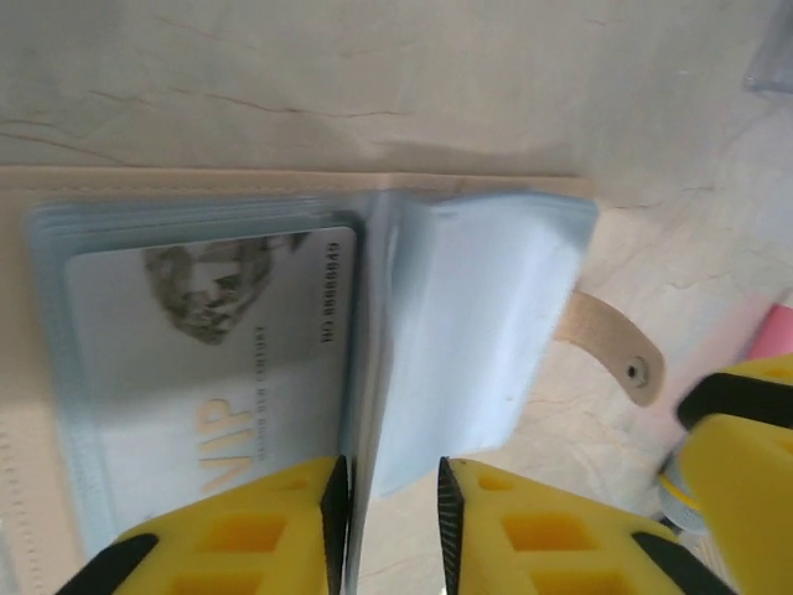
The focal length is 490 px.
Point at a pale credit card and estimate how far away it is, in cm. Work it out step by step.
Location: (213, 341)
Edge pixels: (88, 394), (347, 353)
Span in the image = sqrt((347 - 88)^2 + (394 - 353)^2) = 262 px
Physical span: about 5.6 cm
Distance = focal length * physical span / span in the image = 490 * 5.6 / 262 = 10.5 cm
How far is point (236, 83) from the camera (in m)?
0.087
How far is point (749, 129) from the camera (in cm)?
19.8
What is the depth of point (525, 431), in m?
0.217
